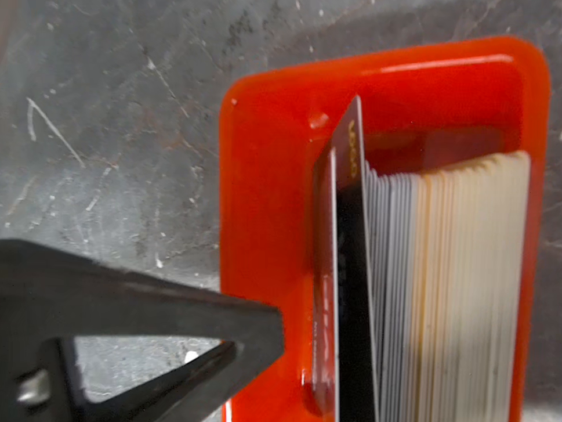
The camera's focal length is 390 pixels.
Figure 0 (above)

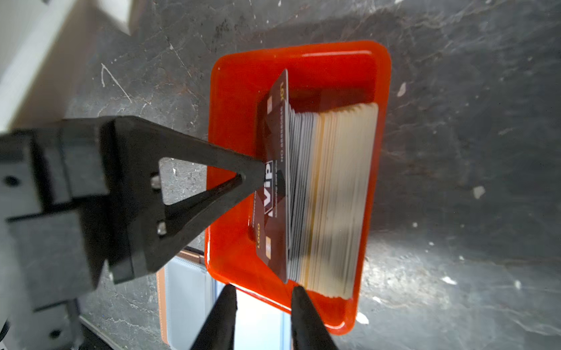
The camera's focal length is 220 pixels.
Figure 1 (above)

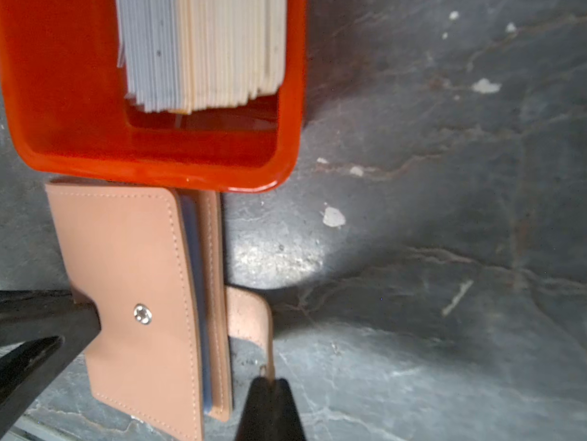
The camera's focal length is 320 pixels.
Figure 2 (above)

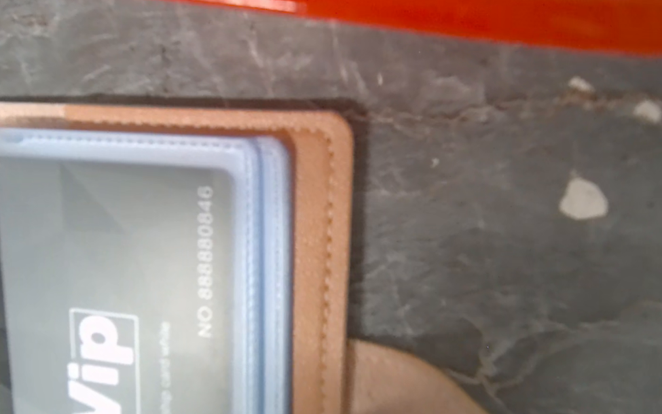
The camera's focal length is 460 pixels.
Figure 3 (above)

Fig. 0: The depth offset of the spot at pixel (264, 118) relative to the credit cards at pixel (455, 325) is 5 centimetres.
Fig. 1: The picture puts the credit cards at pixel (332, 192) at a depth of 11 centimetres.
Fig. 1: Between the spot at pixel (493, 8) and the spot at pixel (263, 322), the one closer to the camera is the spot at pixel (493, 8).
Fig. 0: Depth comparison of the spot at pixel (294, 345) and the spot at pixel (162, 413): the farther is the spot at pixel (294, 345).
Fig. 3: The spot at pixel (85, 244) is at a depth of 9 centimetres.
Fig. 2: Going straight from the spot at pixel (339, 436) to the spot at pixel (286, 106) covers 13 centimetres.
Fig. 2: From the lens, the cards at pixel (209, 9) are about 7 centimetres away.
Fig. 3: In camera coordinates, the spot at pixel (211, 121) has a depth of 9 centimetres.
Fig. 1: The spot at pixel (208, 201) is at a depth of 12 centimetres.
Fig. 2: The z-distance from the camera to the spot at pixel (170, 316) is 12 centimetres.
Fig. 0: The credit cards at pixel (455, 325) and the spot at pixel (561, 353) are 5 centimetres apart.
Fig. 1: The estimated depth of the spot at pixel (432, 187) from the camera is 13 centimetres.
